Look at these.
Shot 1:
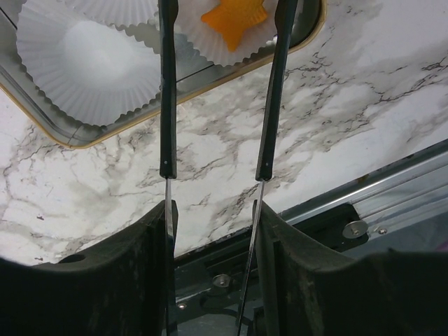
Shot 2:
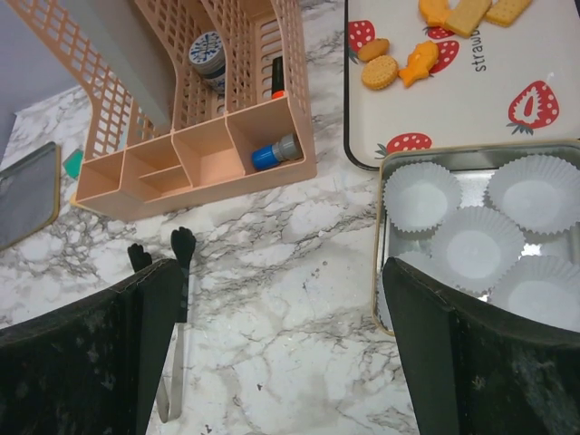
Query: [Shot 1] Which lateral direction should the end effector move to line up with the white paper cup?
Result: Left
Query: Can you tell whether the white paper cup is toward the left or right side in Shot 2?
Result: Right
